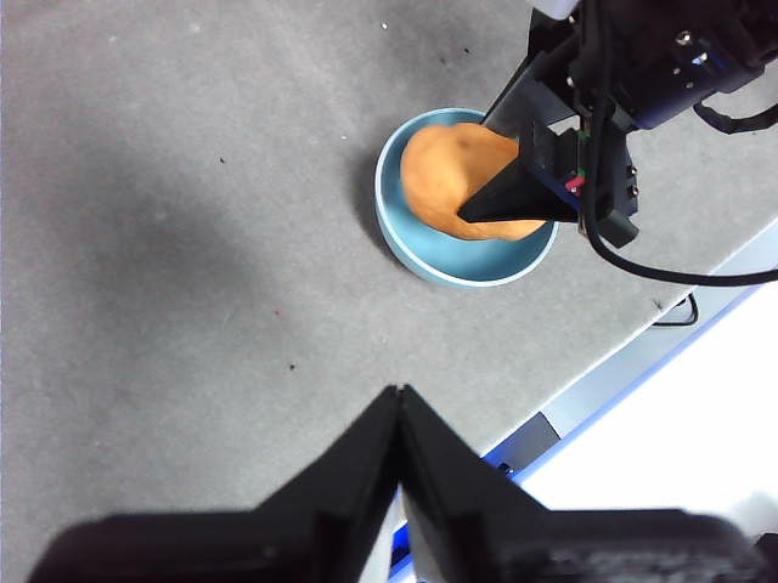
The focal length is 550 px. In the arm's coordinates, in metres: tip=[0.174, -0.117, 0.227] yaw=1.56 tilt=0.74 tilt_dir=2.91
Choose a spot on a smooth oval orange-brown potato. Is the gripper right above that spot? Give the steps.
Smooth oval orange-brown potato: pixel (450, 160)
Spot straight below the gripper: (327, 470)
Error right in the picture ≈ 0.054 m
Error up in the picture ≈ 0.160 m
Picture right, in the arm's axes = (cos(yaw), sin(yaw)) = (cos(1.56), sin(1.56)) = (0.011, 1.000)
Picture up, in the arm's axes = (-sin(yaw), cos(yaw)) = (-1.000, 0.011)
Move = error right × picture right + error up × picture up = 0.054 × (0.011, 1.000) + 0.160 × (-1.000, 0.011) = (-0.159, 0.056) m
Goal = tip + move = (0.174, -0.117) + (-0.159, 0.056) = (0.015, -0.061) m
Distance to move = √((-0.159)² + 0.056²) = 0.169 m
Lined up (within 0.02 m)? 0.169 ≥ 0.02, so no
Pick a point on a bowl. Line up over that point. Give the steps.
Bowl: pixel (446, 260)
Spot straight below the gripper: (327, 470)
Error right in the picture ≈ 0.075 m
Error up in the picture ≈ 0.137 m
Picture right, in the arm's axes = (cos(yaw), sin(yaw)) = (cos(1.56), sin(1.56)) = (0.011, 1.000)
Picture up, in the arm's axes = (-sin(yaw), cos(yaw)) = (-1.000, 0.011)
Move = error right × picture right + error up × picture up = 0.075 × (0.011, 1.000) + 0.137 × (-1.000, 0.011) = (-0.136, 0.077) m
Goal = tip + move = (0.174, -0.117) + (-0.136, 0.077) = (0.038, -0.040) m
Distance to move = √((-0.136)² + 0.077²) = 0.156 m
Lined up already (within 0.02 m)? 0.156 ≥ 0.02, so no
